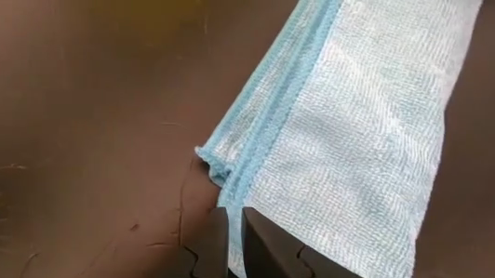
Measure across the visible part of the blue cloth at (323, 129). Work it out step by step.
Real span ~ 12.1 cm
Opposite edges: (231, 106), (438, 159)
Span in pixels = sqrt((438 - 231)**2 + (159 - 106)**2) = 214 px
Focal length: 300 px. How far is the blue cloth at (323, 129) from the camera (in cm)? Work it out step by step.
Depth = focal length * real span / span in pixels = 300 * 12.1 / 214 = 17.0 cm
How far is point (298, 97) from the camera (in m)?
0.163
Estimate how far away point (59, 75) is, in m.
0.172
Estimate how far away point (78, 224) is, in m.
0.158
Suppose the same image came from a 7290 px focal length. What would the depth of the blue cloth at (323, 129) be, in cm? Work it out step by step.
Depth = focal length * real span / span in pixels = 7290 * 12.1 / 214 = 412.2 cm
